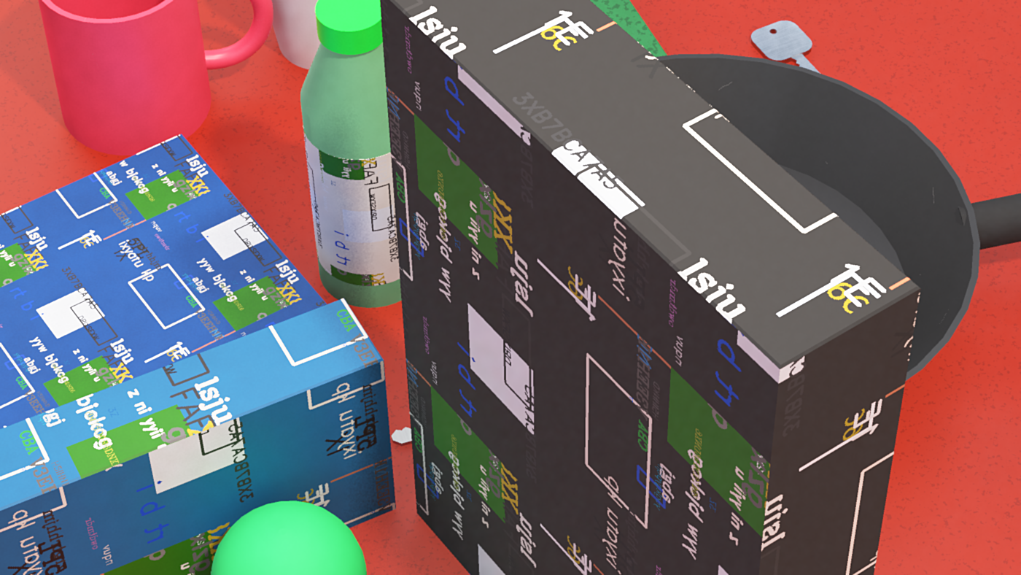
(1) Say the depth of the key at (783, 44). No need to be exact.
Solution: 48in
(2) Find the distance between the surface at (492, 26) and the key at (783, 44). No need to be exact.
Solution: 18in
(3) Depth estimate for the surface at (220, 497), please. No need to be exact.
Solution: 38in
